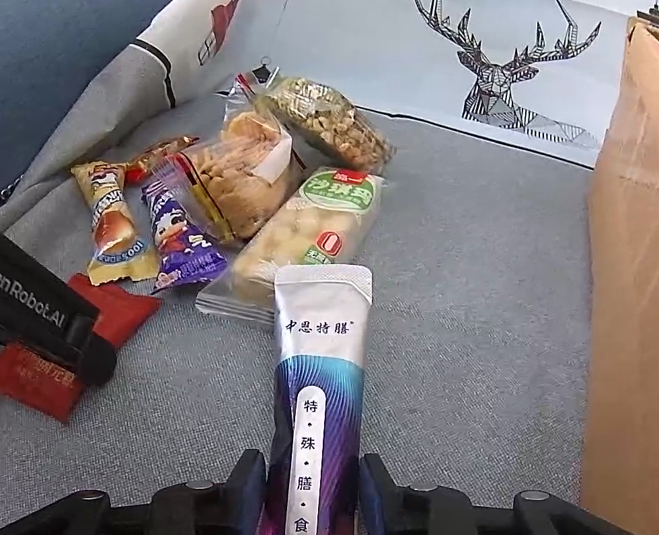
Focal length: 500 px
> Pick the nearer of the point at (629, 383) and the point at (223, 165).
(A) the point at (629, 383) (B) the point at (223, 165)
(A) the point at (629, 383)
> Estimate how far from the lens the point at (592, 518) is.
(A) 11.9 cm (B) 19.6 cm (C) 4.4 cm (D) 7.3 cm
(D) 7.3 cm
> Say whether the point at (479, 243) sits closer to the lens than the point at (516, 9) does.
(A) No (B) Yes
(B) Yes
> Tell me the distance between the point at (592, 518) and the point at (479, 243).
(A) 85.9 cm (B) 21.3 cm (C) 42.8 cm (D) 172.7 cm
(B) 21.3 cm
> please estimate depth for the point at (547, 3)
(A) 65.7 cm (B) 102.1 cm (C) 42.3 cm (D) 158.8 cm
(C) 42.3 cm
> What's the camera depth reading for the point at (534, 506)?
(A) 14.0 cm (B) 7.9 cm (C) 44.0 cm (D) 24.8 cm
(B) 7.9 cm
